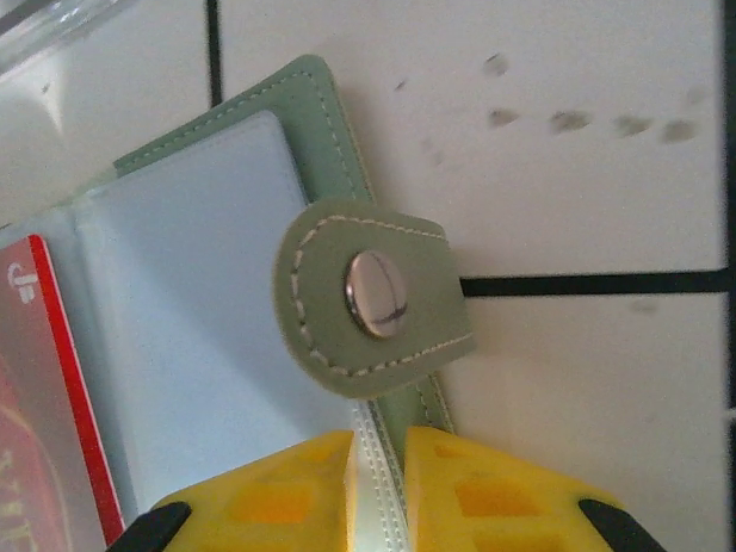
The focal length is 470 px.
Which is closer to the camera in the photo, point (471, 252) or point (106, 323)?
point (471, 252)

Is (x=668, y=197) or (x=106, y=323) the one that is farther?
(x=106, y=323)

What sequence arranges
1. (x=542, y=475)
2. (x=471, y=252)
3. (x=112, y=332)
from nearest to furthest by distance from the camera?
(x=542, y=475), (x=471, y=252), (x=112, y=332)

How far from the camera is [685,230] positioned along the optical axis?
79mm

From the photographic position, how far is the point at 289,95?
9.9 centimetres

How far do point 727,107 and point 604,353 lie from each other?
0.148ft

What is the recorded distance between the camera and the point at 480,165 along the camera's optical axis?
0.294 feet

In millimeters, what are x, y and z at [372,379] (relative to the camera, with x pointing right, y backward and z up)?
(1, -59, -13)

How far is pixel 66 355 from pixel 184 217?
0.048 meters

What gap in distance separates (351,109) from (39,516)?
12.8 centimetres

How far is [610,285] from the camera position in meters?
0.083

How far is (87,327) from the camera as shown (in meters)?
0.119

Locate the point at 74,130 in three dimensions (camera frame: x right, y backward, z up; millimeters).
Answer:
(-78, -125, 39)

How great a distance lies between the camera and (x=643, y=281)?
0.081m

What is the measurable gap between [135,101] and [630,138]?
0.366 feet

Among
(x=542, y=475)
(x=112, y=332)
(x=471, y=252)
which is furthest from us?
(x=112, y=332)

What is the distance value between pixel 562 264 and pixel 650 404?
29 mm

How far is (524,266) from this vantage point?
0.088m

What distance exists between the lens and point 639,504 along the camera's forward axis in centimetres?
8.2

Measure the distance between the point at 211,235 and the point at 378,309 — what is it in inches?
2.27

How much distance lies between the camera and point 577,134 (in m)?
0.084

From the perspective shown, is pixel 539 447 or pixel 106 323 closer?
pixel 539 447

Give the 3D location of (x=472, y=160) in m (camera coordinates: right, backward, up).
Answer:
(0.020, -0.090, 0.022)
